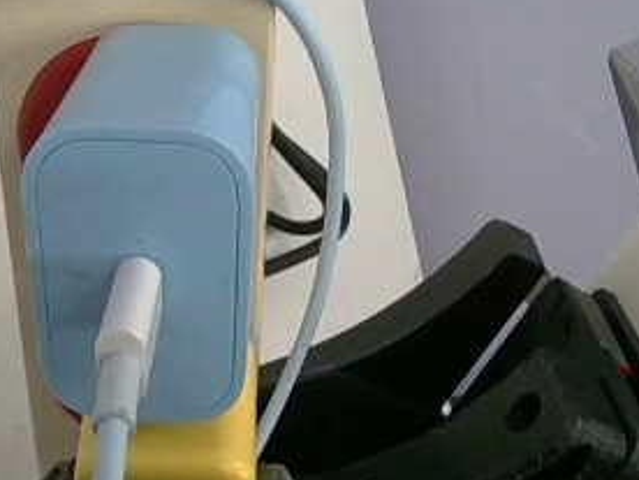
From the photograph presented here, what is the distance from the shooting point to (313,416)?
210mm

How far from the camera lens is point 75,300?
11.1cm

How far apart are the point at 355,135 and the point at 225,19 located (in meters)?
0.414

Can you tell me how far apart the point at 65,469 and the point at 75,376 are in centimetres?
2.9

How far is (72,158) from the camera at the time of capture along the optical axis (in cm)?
10.3

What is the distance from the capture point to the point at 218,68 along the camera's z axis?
119 millimetres

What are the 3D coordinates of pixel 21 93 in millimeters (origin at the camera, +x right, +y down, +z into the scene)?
(-44, -22, 133)

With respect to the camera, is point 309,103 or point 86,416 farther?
point 309,103

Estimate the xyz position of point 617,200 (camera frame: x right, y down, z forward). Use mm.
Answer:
(190, -24, 607)

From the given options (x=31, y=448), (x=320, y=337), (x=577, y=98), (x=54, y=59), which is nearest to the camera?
(x=54, y=59)

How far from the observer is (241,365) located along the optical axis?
0.116 m

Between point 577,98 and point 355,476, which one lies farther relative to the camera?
point 577,98

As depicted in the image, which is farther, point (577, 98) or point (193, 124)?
point (577, 98)

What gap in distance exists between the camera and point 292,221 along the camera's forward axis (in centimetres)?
45.2

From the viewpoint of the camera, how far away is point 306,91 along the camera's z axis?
49.2 centimetres

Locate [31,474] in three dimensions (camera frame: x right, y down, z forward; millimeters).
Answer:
(-95, 76, 283)

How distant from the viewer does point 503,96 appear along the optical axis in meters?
0.617

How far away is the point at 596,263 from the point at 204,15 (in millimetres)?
532

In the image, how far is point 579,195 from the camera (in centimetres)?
61.5

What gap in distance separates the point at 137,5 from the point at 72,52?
0.037 ft

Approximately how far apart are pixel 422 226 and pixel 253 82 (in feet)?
1.765

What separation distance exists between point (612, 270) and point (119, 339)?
135 mm

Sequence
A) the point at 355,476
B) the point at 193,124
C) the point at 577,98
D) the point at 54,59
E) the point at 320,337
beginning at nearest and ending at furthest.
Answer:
the point at 193,124
the point at 54,59
the point at 355,476
the point at 320,337
the point at 577,98
